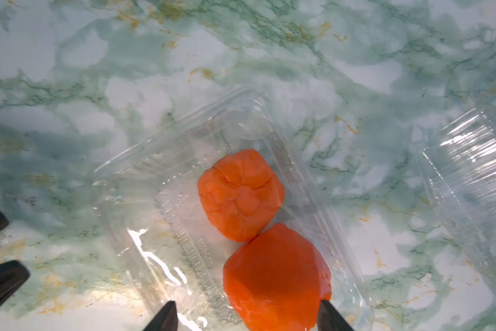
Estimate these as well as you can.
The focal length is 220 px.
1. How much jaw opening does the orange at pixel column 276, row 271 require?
68 millimeters.
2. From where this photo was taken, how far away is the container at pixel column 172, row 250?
199 millimeters.
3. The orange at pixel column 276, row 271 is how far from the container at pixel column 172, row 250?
104 millimeters.
